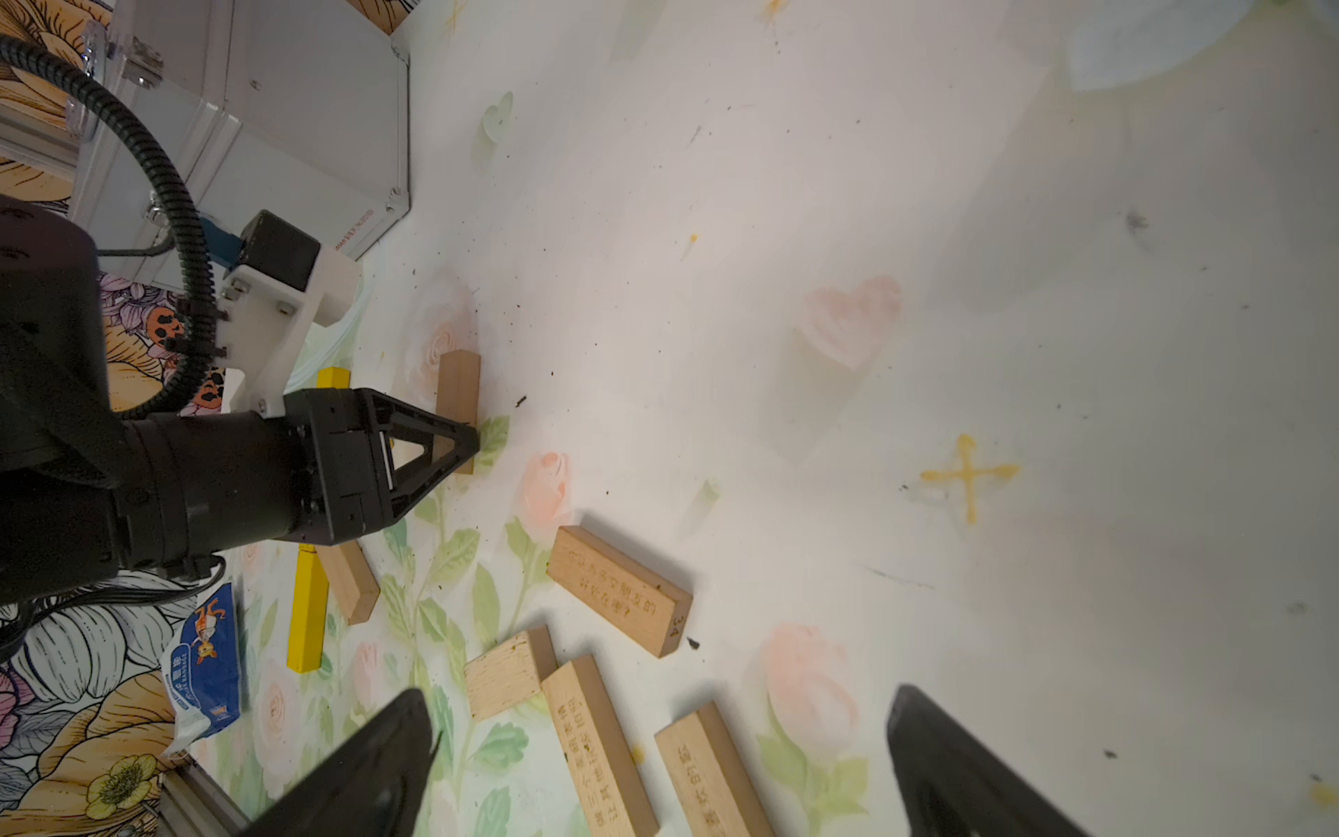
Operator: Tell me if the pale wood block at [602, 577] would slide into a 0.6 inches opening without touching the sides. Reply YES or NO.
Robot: NO.
